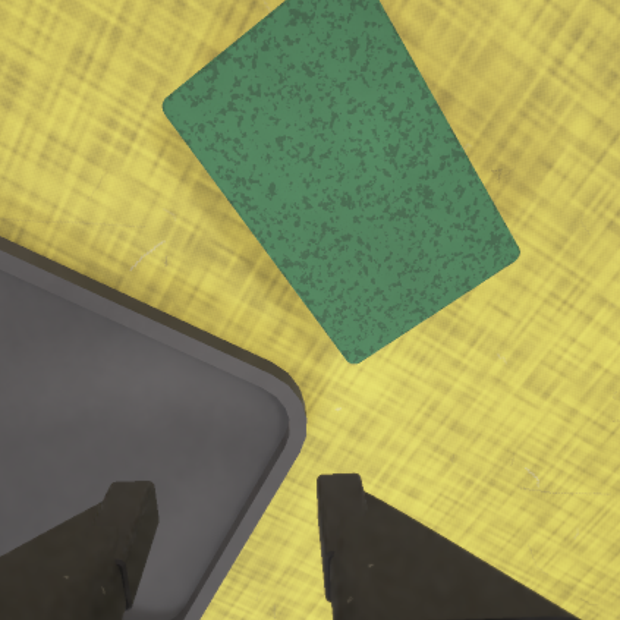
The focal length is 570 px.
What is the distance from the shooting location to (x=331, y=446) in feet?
0.78

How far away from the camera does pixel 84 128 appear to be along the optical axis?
19.6cm

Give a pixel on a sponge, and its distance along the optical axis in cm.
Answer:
(343, 163), 17.9 cm

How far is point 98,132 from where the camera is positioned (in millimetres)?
197

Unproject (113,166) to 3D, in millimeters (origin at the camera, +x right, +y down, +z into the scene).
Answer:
(-68, -50, 200)

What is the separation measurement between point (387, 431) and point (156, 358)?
10.0 centimetres

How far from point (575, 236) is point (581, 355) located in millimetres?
49

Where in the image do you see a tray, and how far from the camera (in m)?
(63, 416), 0.224 m

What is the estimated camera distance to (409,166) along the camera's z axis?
0.592ft

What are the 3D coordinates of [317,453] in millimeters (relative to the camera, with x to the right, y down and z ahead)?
(3, 61, 240)

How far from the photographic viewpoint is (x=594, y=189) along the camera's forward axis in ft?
0.70

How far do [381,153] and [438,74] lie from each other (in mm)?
43

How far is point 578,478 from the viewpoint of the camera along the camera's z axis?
0.25 m

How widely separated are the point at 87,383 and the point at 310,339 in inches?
3.50

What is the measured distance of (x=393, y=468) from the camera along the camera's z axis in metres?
0.24

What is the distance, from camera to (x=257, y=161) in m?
0.18
